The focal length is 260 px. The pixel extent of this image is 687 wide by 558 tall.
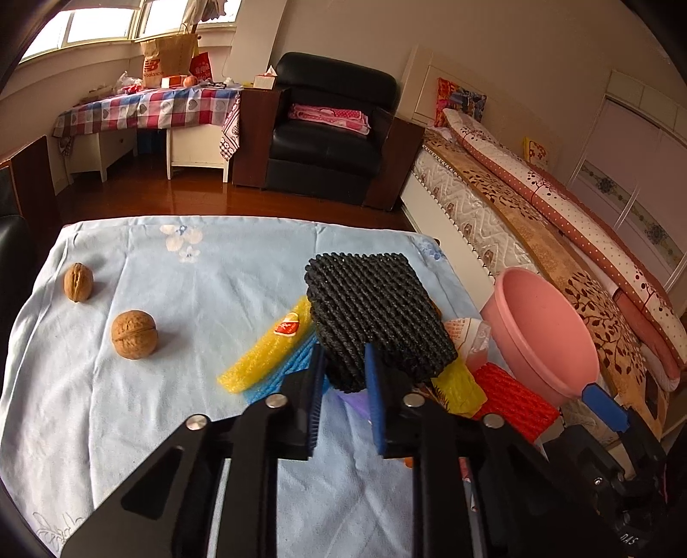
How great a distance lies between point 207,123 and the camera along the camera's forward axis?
3.313 ft

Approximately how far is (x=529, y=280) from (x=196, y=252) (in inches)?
18.57

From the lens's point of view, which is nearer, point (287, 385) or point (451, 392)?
point (287, 385)

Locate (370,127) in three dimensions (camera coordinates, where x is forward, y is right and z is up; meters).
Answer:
(1.417, 0.159, 0.953)

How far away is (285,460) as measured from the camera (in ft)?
0.464

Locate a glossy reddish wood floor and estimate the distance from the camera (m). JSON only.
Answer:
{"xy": [180, 197], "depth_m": 1.115}

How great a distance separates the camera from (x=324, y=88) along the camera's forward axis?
4.345 feet

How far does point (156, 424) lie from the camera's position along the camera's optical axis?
125mm

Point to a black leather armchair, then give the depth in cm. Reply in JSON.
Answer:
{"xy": [330, 128], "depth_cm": 121.0}

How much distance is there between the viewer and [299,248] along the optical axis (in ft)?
0.923

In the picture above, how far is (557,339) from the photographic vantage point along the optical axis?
0.345 m

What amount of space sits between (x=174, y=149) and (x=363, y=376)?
1.556m

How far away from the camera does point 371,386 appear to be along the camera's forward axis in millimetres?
90

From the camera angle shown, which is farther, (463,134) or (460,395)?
(463,134)

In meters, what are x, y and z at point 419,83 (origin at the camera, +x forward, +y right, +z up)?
(1.398, 0.518, 1.388)

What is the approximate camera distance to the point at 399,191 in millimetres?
1394

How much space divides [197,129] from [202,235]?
122.8 cm

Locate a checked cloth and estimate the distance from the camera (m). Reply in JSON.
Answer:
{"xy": [150, 107], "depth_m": 0.817}

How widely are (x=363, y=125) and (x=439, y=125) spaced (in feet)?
1.954
